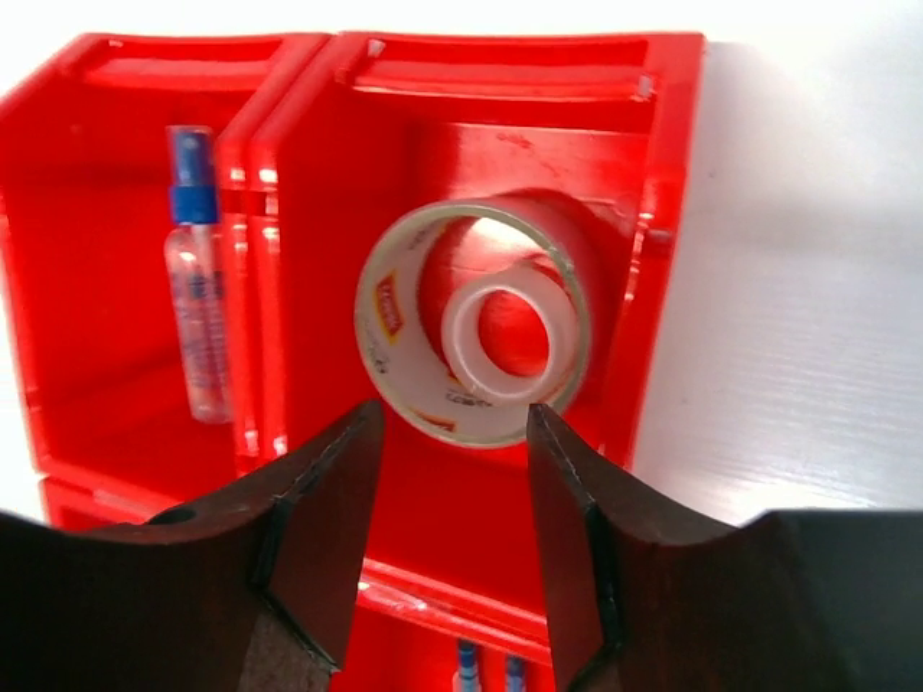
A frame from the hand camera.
the blue-capped bottle located at column 193, row 258 sideways distance from gripper	left 11.7 cm
depth at the tape roll located at column 463, row 402	21.7 cm
the blue-capped bottle located at column 193, row 258 forward offset from the jaw tips along the gripper's pointing direction	10.4 cm
